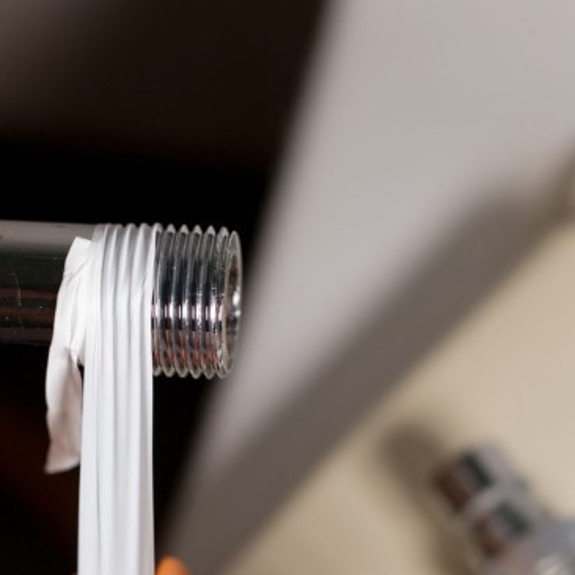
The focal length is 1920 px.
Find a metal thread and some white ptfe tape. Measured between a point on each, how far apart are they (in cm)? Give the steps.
Metal thread: pixel (197, 302), depth ≈ 26.2 cm
White ptfe tape: pixel (109, 420), depth ≈ 27.1 cm
Difference across the image ≈ 2.0 cm
Depth difference = 27.1 − 26.2 = 0.9 cm
Distance = √(difference across the image² + depth difference²) = √(2.0² + 0.9²) = 2.2 cm
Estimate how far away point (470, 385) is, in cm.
31.1
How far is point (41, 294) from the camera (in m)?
0.263
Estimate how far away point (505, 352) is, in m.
0.309
